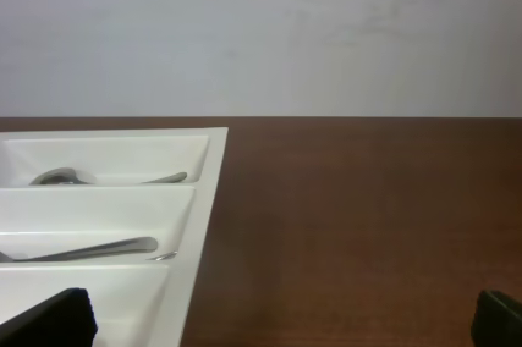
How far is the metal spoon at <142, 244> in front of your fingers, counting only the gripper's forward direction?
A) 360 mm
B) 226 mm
B)
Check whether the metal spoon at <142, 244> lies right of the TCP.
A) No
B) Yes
A)
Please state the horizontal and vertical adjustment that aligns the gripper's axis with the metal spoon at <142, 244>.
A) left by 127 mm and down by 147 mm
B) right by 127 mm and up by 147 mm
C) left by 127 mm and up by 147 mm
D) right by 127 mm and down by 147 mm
A)
